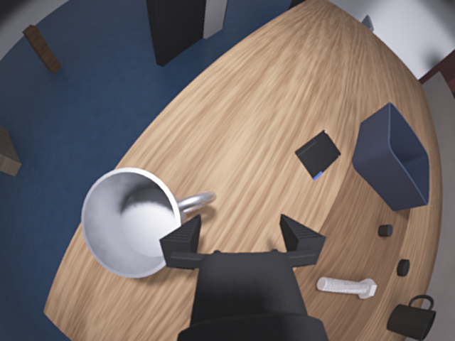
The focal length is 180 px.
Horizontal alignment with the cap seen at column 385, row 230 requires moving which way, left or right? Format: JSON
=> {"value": "right"}
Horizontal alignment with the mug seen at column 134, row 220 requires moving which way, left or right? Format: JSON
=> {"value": "left"}
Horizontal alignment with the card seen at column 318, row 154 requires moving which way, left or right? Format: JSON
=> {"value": "right"}
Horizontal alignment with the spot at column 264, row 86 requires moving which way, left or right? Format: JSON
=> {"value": "right"}
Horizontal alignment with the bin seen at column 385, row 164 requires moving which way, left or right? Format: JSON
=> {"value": "right"}
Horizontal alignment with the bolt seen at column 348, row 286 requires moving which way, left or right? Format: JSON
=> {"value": "right"}
